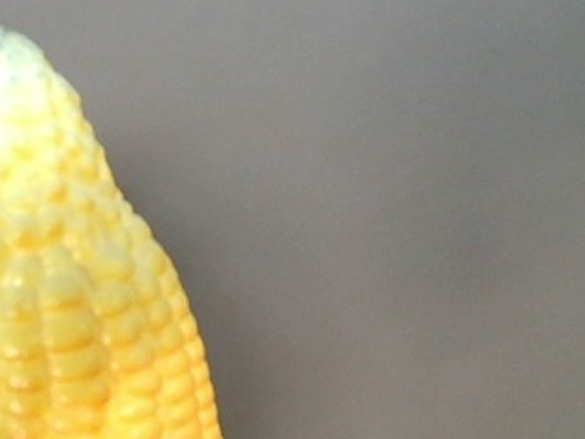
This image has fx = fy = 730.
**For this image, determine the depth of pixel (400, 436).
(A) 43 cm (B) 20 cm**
A

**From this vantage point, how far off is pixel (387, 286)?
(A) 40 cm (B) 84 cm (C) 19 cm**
A

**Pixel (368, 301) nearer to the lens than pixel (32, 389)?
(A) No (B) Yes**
A

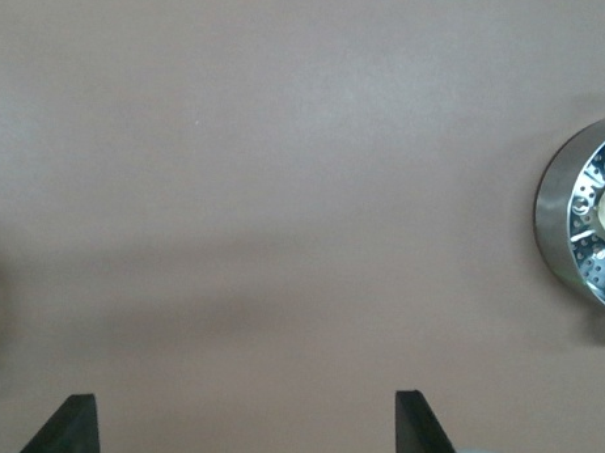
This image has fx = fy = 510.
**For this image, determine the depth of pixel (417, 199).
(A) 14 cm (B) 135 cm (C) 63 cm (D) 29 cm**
C

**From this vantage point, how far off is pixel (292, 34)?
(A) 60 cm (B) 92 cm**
A

